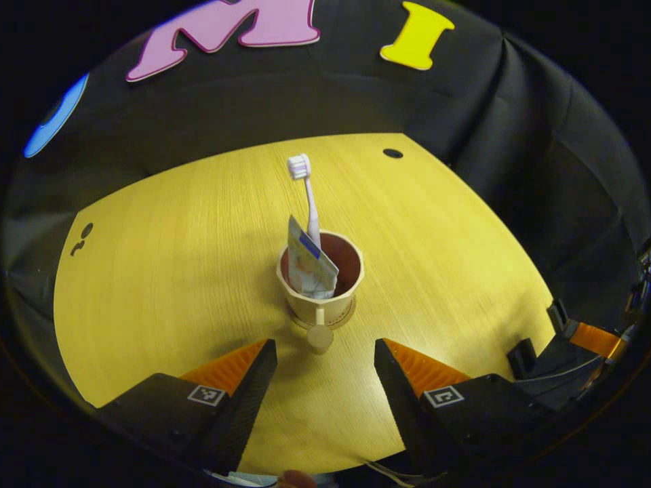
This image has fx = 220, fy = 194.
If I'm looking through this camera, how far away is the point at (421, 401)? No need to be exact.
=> That's 6 centimeters.
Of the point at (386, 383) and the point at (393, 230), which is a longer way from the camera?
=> Probably the point at (393, 230).
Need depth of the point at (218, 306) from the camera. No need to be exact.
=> Roughly 25 centimeters.
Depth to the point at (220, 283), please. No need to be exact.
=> 28 centimeters from the camera.
